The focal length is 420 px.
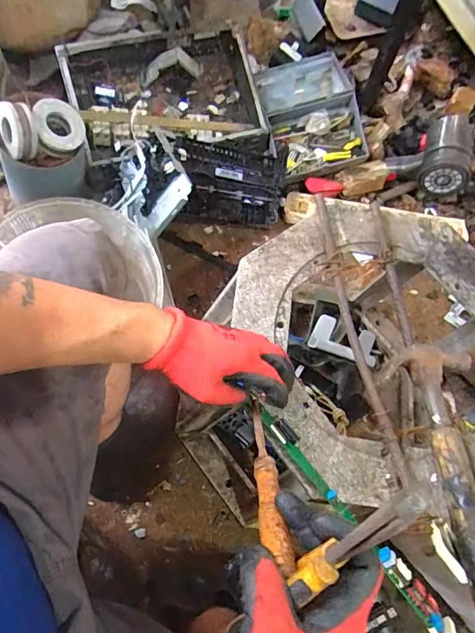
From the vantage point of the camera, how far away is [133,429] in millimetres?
744

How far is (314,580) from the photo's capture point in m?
0.253

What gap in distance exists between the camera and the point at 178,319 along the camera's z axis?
403mm

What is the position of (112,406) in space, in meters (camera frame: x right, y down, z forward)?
(-0.165, 0.119, 0.535)

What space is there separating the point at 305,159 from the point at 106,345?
82.9cm

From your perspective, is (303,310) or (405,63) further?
(405,63)

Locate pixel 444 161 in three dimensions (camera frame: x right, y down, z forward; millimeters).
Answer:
(444, -331, 960)

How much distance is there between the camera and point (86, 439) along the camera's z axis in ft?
1.303

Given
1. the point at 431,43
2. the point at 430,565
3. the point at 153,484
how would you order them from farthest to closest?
1. the point at 431,43
2. the point at 153,484
3. the point at 430,565

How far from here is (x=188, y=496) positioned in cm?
76.3

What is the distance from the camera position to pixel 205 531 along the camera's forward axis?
739mm

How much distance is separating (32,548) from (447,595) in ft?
2.246

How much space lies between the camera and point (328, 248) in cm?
57.0

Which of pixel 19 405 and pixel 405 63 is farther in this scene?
pixel 405 63

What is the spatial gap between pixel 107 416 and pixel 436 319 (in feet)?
2.468

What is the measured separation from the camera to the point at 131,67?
41.11 inches

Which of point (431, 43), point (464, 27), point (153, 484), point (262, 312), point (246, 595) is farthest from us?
point (431, 43)

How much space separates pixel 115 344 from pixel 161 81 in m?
0.913

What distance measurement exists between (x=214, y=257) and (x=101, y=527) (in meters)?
0.602

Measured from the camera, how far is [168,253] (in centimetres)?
95.3

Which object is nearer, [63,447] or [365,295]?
[63,447]

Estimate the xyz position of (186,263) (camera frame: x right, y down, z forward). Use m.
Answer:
(-0.117, -0.116, 0.951)

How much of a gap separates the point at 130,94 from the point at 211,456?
0.887m
